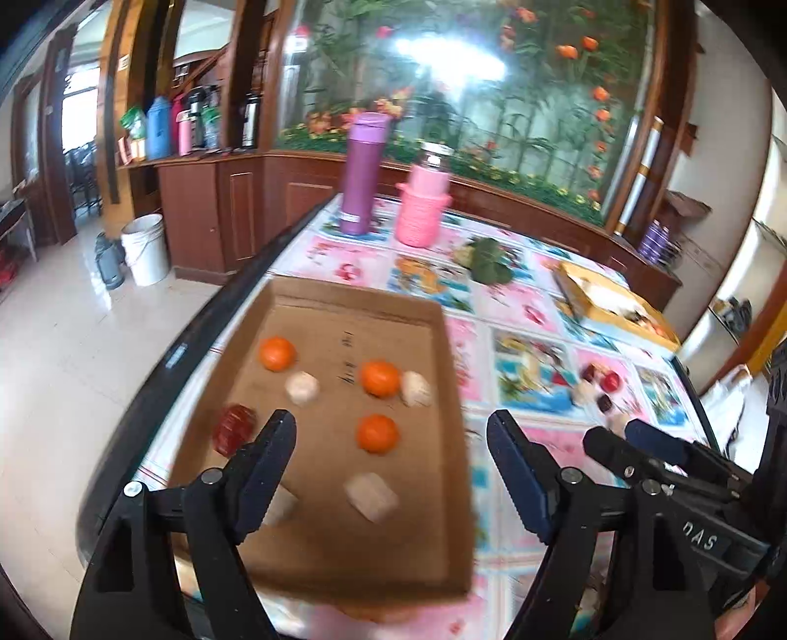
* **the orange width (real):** 33 mm
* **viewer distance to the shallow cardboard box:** 341 mm
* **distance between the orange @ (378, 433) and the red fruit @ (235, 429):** 110 mm
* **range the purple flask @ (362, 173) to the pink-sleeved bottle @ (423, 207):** 119 mm
